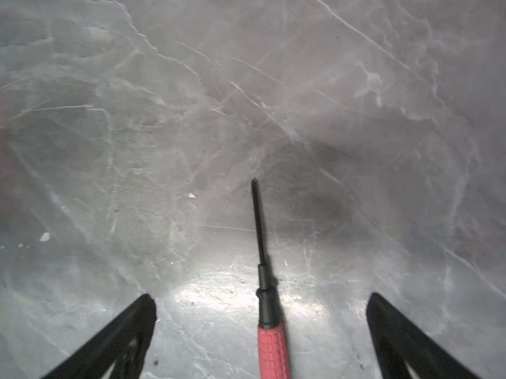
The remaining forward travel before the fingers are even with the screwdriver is 3.4 cm.
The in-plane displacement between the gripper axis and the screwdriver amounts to 1.3 cm right and 7.5 cm down.
